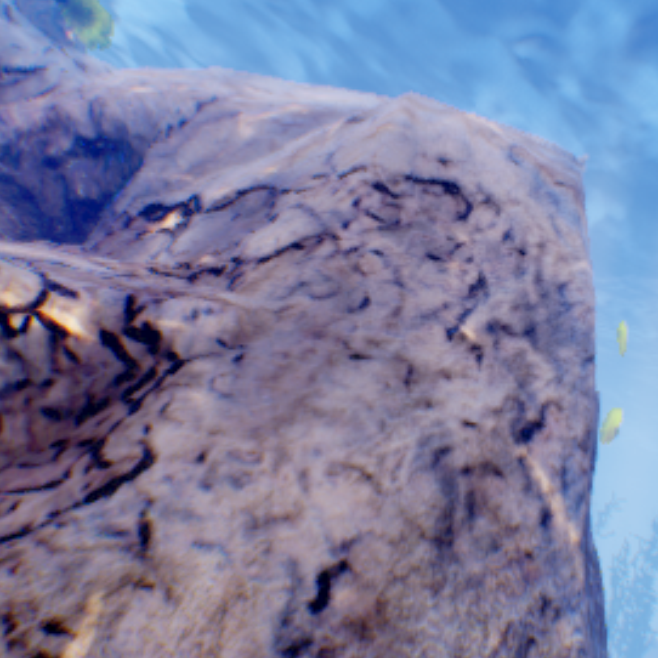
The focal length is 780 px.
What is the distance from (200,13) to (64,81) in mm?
14659

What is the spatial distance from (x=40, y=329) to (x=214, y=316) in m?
0.51

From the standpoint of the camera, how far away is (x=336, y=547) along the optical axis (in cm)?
202

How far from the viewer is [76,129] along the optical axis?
5.25 m

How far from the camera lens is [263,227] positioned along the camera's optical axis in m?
3.32

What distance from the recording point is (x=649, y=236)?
2088 centimetres

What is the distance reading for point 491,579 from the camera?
6.90 ft

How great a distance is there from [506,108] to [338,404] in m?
16.5

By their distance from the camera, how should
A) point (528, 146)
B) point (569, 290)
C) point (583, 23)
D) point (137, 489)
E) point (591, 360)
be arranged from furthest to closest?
point (583, 23) > point (528, 146) > point (569, 290) > point (591, 360) > point (137, 489)

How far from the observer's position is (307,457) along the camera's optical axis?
7.24ft

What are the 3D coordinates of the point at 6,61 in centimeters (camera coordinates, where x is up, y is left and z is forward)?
(184, 212, 570)

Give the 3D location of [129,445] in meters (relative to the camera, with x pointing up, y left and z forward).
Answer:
(-0.31, 0.51, 2.28)

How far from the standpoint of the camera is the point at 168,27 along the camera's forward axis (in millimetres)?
20791

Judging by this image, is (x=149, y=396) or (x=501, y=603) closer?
(x=501, y=603)

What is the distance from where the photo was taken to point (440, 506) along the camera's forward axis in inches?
85.3

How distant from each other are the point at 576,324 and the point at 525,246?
394 mm

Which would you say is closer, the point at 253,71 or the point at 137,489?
the point at 137,489

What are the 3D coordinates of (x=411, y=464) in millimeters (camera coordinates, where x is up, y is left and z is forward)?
(-376, -247, 2202)

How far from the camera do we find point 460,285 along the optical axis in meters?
2.85

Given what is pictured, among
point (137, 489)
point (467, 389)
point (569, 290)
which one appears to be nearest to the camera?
point (137, 489)

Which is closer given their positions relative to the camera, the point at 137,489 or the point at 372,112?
the point at 137,489

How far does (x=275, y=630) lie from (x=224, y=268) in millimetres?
1663

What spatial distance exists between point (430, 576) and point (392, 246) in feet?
4.36
